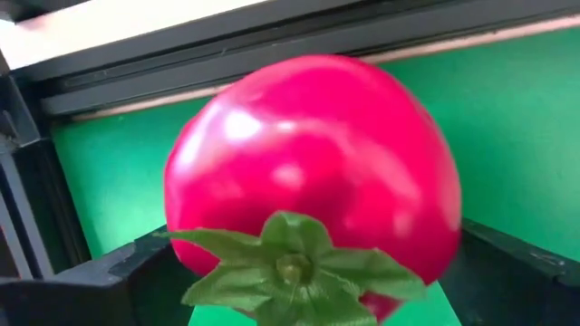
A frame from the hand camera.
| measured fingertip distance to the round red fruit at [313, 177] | 5.3 cm |
